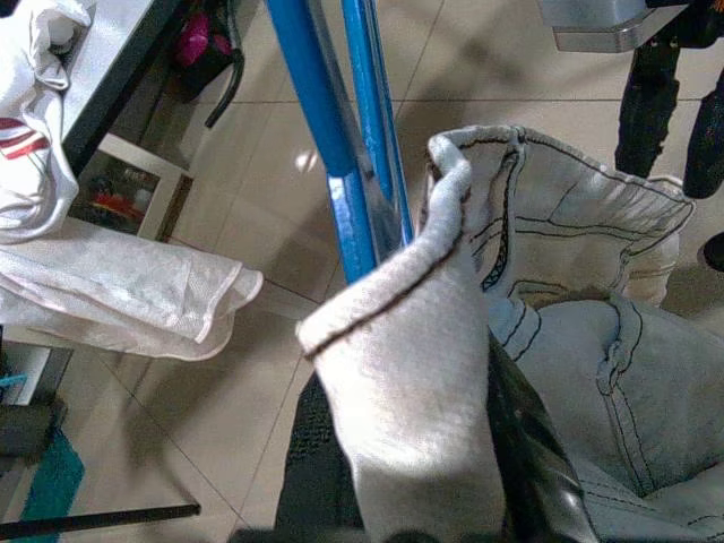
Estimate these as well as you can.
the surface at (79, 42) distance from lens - 18.0 inches
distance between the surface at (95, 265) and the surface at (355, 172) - 18.7 inches
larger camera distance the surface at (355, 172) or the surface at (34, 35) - the surface at (34, 35)
